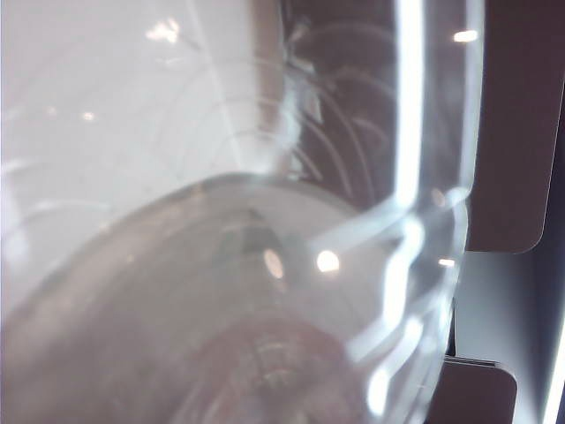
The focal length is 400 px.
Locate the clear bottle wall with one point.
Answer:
(265,291)

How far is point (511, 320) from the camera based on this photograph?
1.484 m

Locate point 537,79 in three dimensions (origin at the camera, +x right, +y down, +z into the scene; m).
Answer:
(0.282, -0.148, 0.455)

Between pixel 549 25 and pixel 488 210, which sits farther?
pixel 488 210

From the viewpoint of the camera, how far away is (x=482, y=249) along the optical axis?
1.797 ft

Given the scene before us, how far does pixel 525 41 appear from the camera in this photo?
0.446 metres

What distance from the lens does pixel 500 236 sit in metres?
0.533

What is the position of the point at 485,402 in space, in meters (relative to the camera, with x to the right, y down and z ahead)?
(0.311, 0.302, 0.635)

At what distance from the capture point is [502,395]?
0.623 meters

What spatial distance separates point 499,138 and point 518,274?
1.166 metres

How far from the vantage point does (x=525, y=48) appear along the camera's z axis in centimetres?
44.8

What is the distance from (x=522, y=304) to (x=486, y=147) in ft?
3.982

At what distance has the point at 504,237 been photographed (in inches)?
20.94

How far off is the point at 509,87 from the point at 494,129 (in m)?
0.049

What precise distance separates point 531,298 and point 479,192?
46.29 inches

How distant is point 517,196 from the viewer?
508 mm
